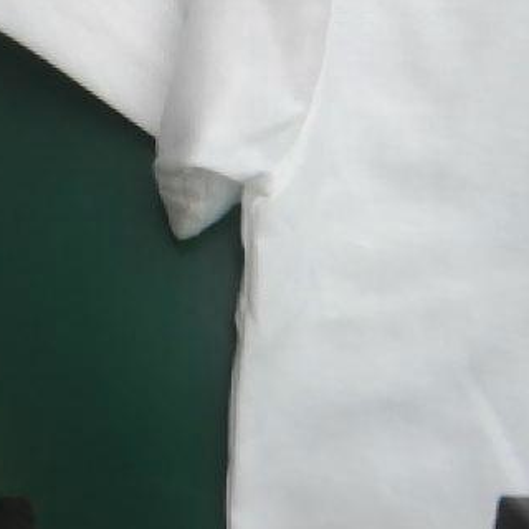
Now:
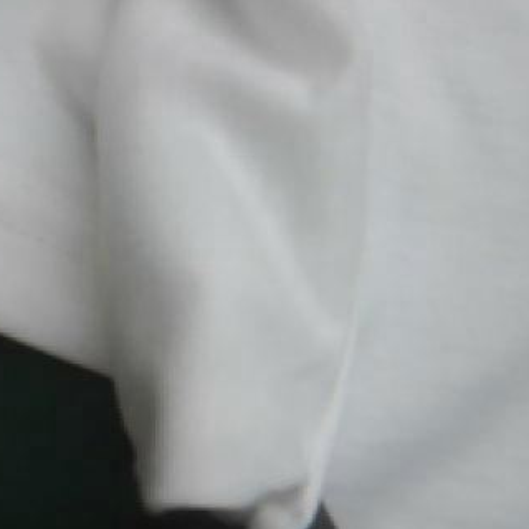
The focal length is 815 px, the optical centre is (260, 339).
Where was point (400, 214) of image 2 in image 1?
[364, 82]
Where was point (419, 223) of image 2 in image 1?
[374, 88]
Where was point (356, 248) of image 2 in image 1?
[337, 98]
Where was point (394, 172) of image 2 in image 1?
[361, 58]
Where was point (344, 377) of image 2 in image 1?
[327, 167]
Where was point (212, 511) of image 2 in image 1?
on the gripper
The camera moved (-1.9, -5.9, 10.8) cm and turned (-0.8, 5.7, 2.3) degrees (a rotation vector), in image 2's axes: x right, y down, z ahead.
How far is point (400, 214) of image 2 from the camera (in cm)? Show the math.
Same point in image 1: (364, 82)
Lens distortion: small
Without the rotation = (364, 82) rotated by (0.8, -5.7, -2.3) degrees = (272, 69)
Shift in y = 69 - 214 = -145 px
Pixels from centre = 69 - 339 = -270 px
Depth = (focal length × move down - pixels from centre × move ahead) / shift = (815 × (-5.9) - (-270) × 10.8) / (-145) = (-4808.5 - (-2916)) / (-145) = -1892.5 / (-145) = 13.1 cm
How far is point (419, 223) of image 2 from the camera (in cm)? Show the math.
Same point in image 1: (374, 88)
Lens distortion: small
Without the rotation = (374, 88) rotated by (0.8, -5.7, -2.3) degrees = (282, 75)
Shift in y = 75 - 223 = -148 px
Pixels from centre = 75 - 339 = -264 px
Depth = (focal length × move down - pixels from centre × move ahead) / shift = (815 × (-5.9) - (-264) × 10.8) / (-148) = (-4808.5 - (-2851.2)) / (-148) = -1957.3 / (-148) = 13.2 cm
